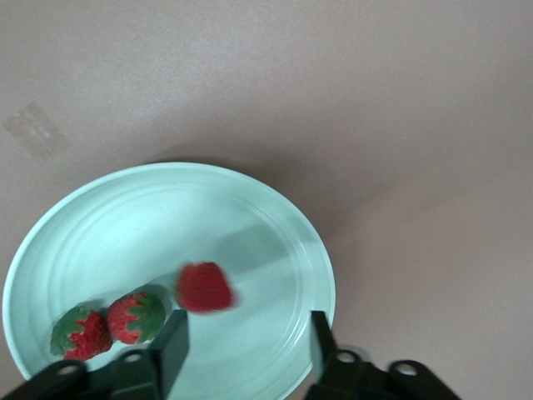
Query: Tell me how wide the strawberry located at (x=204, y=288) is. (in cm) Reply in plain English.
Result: The physical width of the strawberry located at (x=204, y=288) comes out to 3.3 cm.
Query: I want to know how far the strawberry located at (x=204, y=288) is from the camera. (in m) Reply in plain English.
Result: The strawberry located at (x=204, y=288) lies at roughly 0.193 m from the camera.
